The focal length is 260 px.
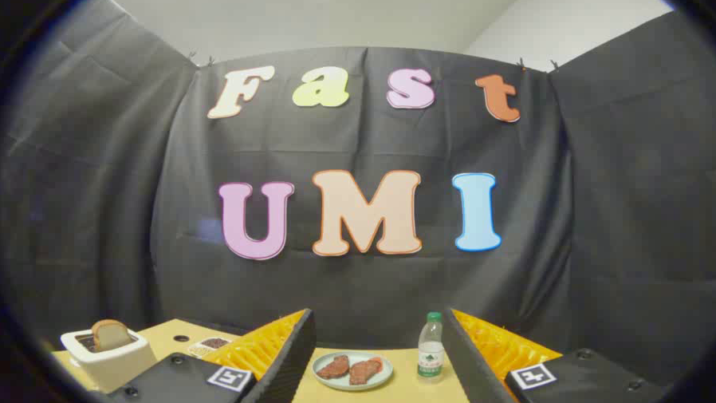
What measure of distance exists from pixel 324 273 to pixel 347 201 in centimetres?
28.3

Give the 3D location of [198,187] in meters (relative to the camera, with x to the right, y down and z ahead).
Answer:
(-0.636, -0.071, 0.898)

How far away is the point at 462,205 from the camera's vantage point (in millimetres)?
866

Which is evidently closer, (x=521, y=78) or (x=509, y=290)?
(x=509, y=290)

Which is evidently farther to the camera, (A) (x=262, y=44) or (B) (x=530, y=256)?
(A) (x=262, y=44)

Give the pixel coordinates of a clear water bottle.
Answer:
[430,349]

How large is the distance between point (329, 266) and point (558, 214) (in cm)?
90.1

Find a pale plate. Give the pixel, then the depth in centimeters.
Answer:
(352, 381), 46.8 centimeters

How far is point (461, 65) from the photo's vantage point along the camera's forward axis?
3.279 feet

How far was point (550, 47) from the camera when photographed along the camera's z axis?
3.027 feet

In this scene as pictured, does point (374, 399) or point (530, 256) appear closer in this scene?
point (374, 399)

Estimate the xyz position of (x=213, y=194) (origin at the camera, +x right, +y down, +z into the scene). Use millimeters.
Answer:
(-556, -36, 894)

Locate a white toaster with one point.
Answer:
[107, 361]

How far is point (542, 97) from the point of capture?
920 mm

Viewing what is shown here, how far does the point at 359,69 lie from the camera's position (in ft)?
3.28

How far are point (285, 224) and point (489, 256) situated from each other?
72.2 cm

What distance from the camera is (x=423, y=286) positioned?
80.7 centimetres

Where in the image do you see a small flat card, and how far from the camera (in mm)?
(209, 345), 537 mm

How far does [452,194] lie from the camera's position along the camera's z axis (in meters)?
0.88

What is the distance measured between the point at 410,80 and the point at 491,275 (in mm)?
948

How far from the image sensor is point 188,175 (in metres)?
0.91
